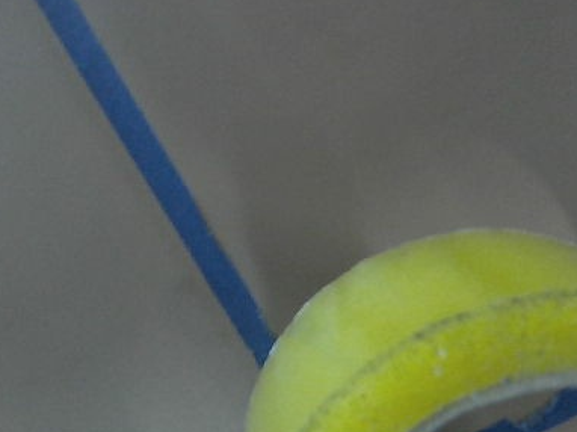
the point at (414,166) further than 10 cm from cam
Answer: yes
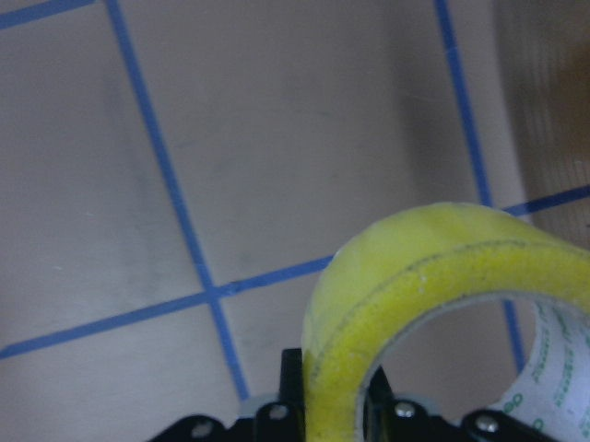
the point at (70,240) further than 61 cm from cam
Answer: no
